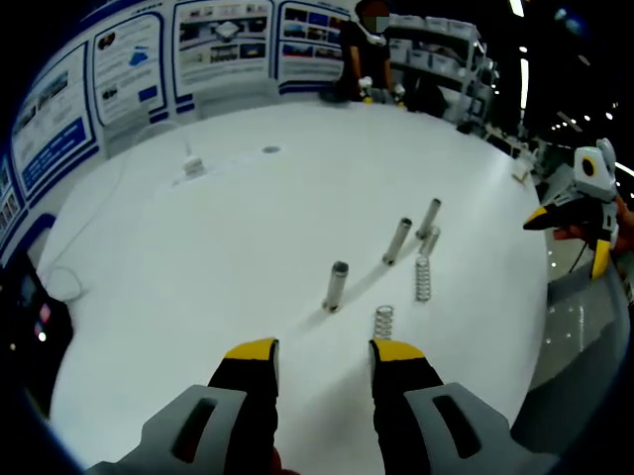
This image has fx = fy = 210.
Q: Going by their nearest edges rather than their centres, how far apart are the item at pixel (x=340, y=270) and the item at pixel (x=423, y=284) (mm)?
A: 81mm
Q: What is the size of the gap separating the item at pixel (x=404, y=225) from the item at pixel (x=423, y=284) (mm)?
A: 28mm
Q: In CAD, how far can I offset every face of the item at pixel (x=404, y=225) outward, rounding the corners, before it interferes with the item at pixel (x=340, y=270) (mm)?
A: 74mm
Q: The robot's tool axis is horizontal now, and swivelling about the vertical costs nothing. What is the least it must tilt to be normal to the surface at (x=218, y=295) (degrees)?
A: 90 degrees
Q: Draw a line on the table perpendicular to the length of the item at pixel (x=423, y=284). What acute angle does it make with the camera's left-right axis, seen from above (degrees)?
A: 13 degrees
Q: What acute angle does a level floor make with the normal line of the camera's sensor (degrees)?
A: 45 degrees
